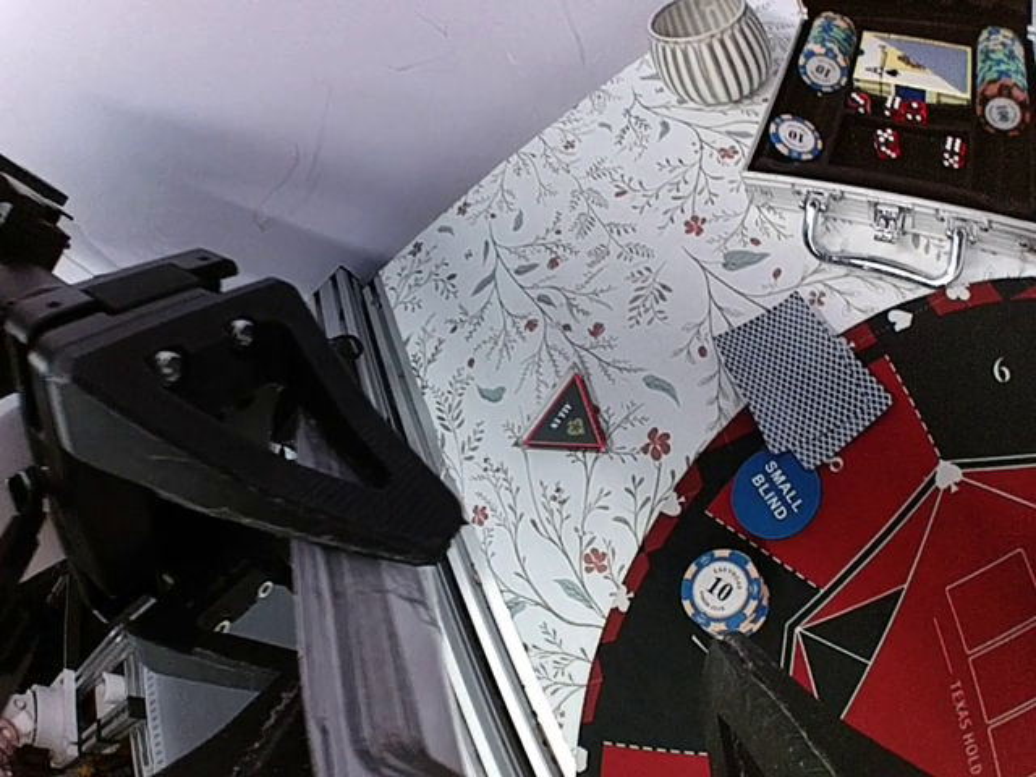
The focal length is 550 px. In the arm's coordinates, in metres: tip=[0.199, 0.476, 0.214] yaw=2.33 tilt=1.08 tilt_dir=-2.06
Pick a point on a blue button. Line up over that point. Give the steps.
Blue button: pixel (777, 494)
Going straight down, the gripper lands at: (527, 666)
Gap right in the picture ≈ 0.035 m
Gap up in the picture ≈ 0.081 m
Picture right, in the arm's axes = (cos(yaw), sin(yaw)) = (cos(2.33), sin(2.33)) = (-0.688, 0.725)
Picture up, in the arm's axes = (-sin(yaw), cos(yaw)) = (-0.725, -0.688)
Move = gap right · picture right + gap up · picture up = 0.035 · (-0.688, 0.725) + 0.081 · (-0.725, -0.688) = (-0.083, -0.030) m
Target = tip + move = (0.199, 0.476) + (-0.083, -0.030) = (0.116, 0.446) m
Distance to move = √((-0.083)² + (-0.030)²) = 0.088 m
Already lined up (within 0.02 m)? 0.088 ≥ 0.02, so no
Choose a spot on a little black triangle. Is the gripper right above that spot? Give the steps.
Little black triangle: pixel (562, 421)
Going straight down, the gripper lands at: (527, 666)
Gap right in the picture ≈ -0.088 m (measured in the arm's xy plane; from this camera angle, the point appears right of the landing spot)
Gap up in the picture ≈ 0.162 m
Picture right, in the arm's axes = (cos(yaw), sin(yaw)) = (cos(2.33), sin(2.33)) = (-0.688, 0.725)
Picture up, in the arm's axes = (-sin(yaw), cos(yaw)) = (-0.725, -0.688)
Move = gap right · picture right + gap up · picture up = -0.088 · (-0.688, 0.725) + 0.162 · (-0.725, -0.688) = (-0.057, -0.175) m
Target = tip + move = (0.199, 0.476) + (-0.057, -0.175) = (0.142, 0.301) m
Distance to move = √((-0.057)² + (-0.175)²) = 0.184 m
Lined up (within 0.02 m)? 0.184 ≥ 0.02, so no
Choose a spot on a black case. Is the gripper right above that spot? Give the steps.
Black case: pixel (874, 258)
Going straight down, the gripper lands at: (527, 666)
Gap right in the picture ≈ 0.134 m
Gap up in the picture ≈ 0.202 m
Picture right, in the arm's axes = (cos(yaw), sin(yaw)) = (cos(2.33), sin(2.33)) = (-0.688, 0.725)
Picture up, in the arm's axes = (-sin(yaw), cos(yaw)) = (-0.725, -0.688)
Move = gap right · picture right + gap up · picture up = 0.134 · (-0.688, 0.725) + 0.202 · (-0.725, -0.688) = (-0.239, -0.042) m
Target = tip + move = (0.199, 0.476) + (-0.239, -0.042) = (-0.040, 0.434) m
Distance to move = √((-0.239)² + (-0.042)²) = 0.243 m
Lined up (within 0.02 m)? 0.243 ≥ 0.02, so no
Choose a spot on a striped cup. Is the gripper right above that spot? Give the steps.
Striped cup: pixel (708, 46)
Going straight down, the gripper lands at: (527, 666)
Gap right in the picture ≈ 0.095 m
Gap up in the picture ≈ 0.388 m
Picture right, in the arm's axes = (cos(yaw), sin(yaw)) = (cos(2.33), sin(2.33)) = (-0.688, 0.725)
Picture up, in the arm's axes = (-sin(yaw), cos(yaw)) = (-0.725, -0.688)
Move = gap right · picture right + gap up · picture up = 0.095 · (-0.688, 0.725) + 0.388 · (-0.725, -0.688) = (-0.347, -0.198) m
Target = tip + move = (0.199, 0.476) + (-0.347, -0.198) = (-0.148, 0.278) m
Distance to move = √((-0.347)² + (-0.198)²) = 0.400 m
Lined up (within 0.02 m)? 0.400 ≥ 0.02, so no
